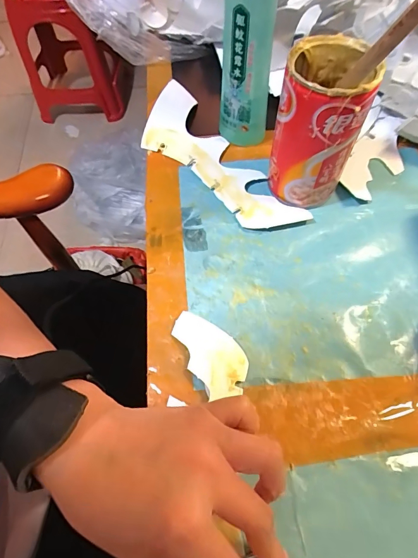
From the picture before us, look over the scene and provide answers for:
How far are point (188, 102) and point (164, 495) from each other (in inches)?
14.32

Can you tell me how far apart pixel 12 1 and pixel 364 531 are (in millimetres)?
1428

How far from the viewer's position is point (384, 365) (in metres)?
0.261

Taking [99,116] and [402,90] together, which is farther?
[99,116]

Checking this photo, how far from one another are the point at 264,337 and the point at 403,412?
0.350ft

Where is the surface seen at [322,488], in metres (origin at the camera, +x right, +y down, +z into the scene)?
(0.072, 0.133, 0.232)

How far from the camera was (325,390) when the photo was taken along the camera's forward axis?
25.7 centimetres

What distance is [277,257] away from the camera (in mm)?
309

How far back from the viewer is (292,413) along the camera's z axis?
0.826 feet

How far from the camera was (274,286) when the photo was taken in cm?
29.5

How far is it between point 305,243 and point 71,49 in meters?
1.615

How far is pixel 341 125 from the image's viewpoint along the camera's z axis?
241mm

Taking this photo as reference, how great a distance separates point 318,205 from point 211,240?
0.104m

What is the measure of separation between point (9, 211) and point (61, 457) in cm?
37.1

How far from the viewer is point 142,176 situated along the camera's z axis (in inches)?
43.74

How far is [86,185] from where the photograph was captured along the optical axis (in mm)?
1134

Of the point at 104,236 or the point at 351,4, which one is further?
the point at 104,236

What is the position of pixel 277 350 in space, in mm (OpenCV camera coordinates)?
(52, 54, 271)

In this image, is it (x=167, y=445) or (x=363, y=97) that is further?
(x=363, y=97)

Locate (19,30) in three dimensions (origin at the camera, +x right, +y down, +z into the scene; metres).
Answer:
(-0.578, -0.759, 1.086)

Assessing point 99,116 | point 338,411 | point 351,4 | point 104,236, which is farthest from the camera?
point 99,116

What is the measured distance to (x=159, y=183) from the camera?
349 mm

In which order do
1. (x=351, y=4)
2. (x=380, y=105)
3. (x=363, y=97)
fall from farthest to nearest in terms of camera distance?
(x=380, y=105), (x=351, y=4), (x=363, y=97)
